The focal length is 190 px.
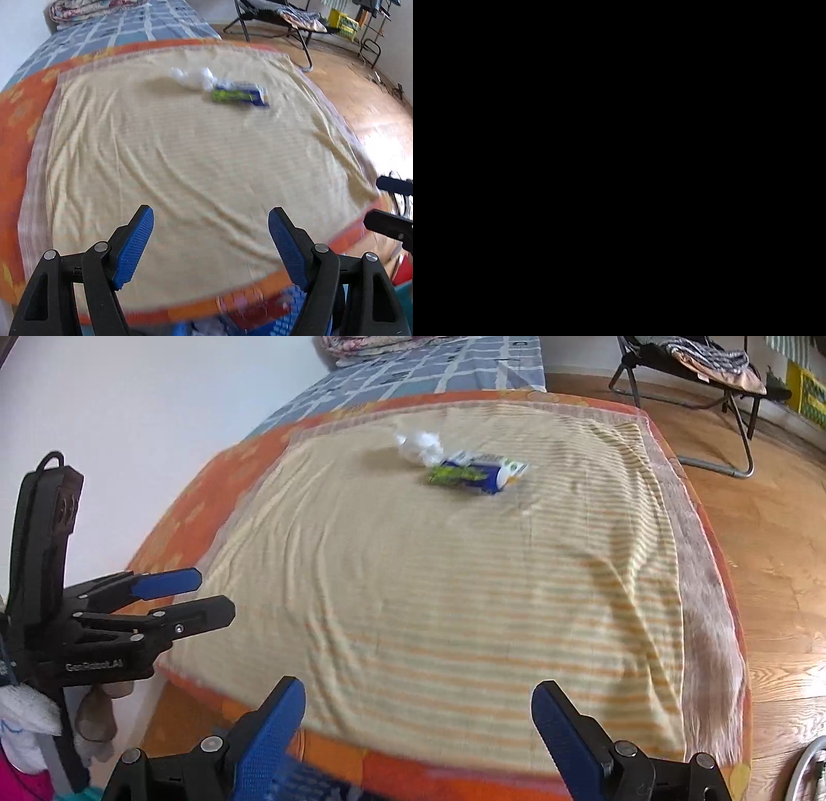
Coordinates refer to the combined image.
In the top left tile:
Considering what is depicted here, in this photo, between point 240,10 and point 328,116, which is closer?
point 328,116

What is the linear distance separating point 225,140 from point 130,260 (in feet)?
0.740

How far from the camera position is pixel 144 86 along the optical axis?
0.327 m

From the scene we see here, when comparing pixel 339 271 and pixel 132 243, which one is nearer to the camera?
pixel 339 271

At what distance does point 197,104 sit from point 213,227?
20.2cm

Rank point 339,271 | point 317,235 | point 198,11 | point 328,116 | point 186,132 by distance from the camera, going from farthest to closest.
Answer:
point 198,11, point 328,116, point 186,132, point 317,235, point 339,271

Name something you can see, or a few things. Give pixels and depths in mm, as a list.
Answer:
- crumpled white plastic bag [191, 77]: 308 mm
- red packet [255, 308]: 177 mm
- striped cream blanket [184, 162]: 253 mm

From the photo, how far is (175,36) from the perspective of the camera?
1.817 ft

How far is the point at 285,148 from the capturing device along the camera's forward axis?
28.7 cm

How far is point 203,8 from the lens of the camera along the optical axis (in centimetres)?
131.8

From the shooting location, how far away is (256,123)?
0.308m

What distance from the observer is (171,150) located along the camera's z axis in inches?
10.26

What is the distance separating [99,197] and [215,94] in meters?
0.252

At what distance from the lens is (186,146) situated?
266 mm

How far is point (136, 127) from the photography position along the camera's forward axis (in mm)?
275

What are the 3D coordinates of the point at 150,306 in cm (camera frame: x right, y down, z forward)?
(-6.1, 15.1, 16.2)

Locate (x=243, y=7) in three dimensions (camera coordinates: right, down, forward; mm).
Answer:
(239, -1057, 914)

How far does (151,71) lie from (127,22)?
65.7 centimetres
